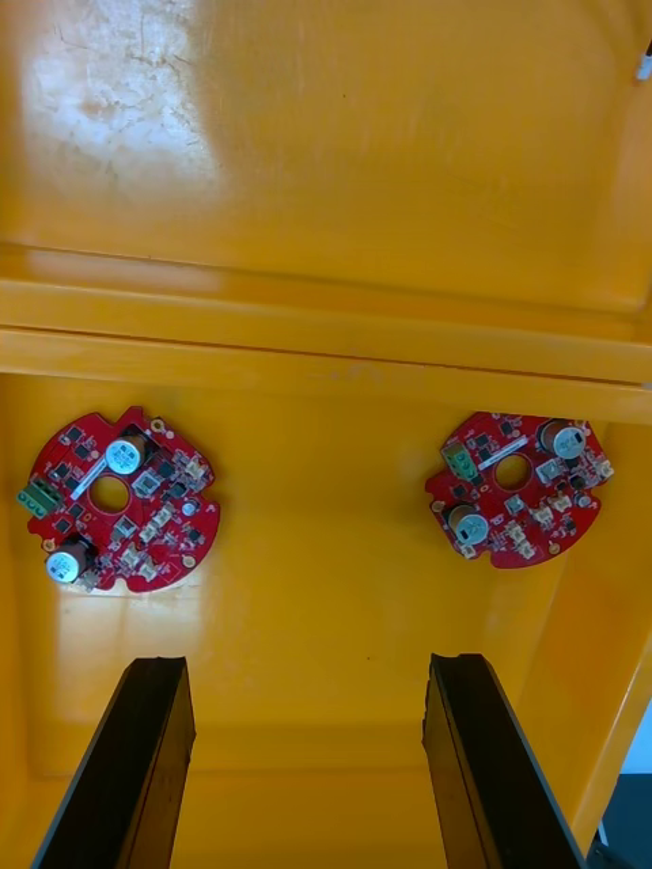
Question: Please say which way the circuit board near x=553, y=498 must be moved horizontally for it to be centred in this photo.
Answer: left

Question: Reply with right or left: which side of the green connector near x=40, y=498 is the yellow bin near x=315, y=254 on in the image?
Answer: right

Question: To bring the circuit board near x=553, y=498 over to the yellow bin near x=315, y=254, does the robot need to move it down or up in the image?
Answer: up

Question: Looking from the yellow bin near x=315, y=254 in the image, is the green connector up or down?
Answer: down

